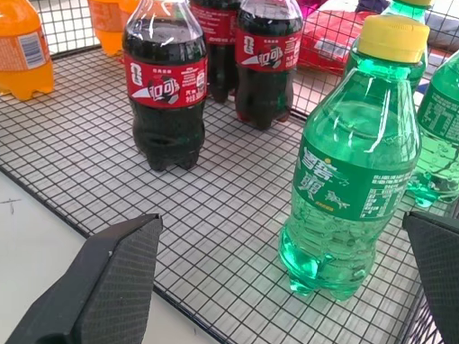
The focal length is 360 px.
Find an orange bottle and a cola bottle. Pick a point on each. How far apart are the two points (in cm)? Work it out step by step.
Orange bottle: at (5, 29), depth ≈ 31.9 cm
Cola bottle: at (163, 41), depth ≈ 24.5 cm
Difference across the image ≈ 16.8 cm
Depth difference = 31.9 - 24.5 = 7.4 cm
Distance = √(difference across the image² + depth difference²) = √(16.8² + 7.4²) = 18.4 cm
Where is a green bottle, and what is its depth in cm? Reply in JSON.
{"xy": [409, 2], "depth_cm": 24.2}
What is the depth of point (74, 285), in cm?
6.4
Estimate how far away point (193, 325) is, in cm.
21.9
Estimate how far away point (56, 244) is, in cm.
25.0
